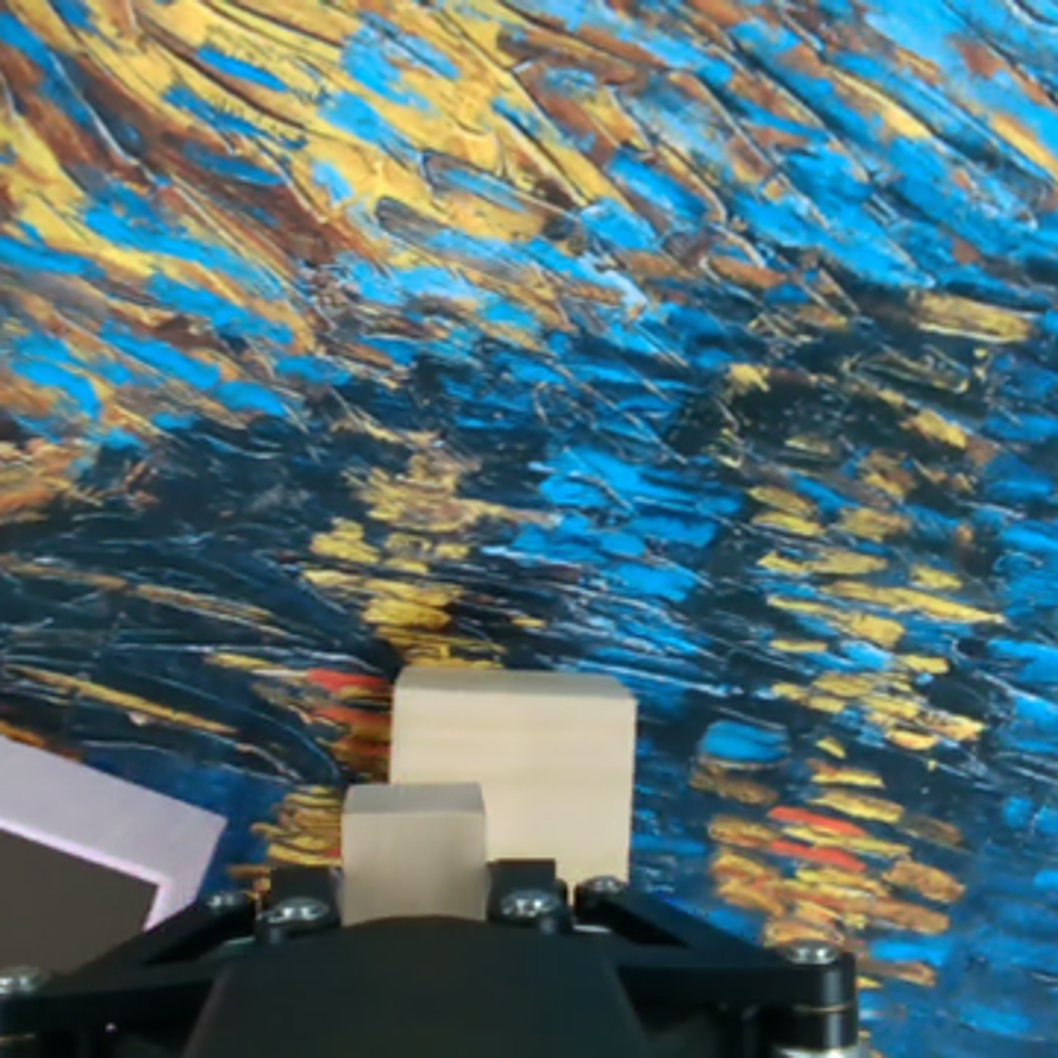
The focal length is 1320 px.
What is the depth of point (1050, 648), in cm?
37.9
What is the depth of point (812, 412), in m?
0.38
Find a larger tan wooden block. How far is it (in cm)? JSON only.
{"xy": [518, 733], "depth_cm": 33.1}
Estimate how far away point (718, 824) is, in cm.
38.3
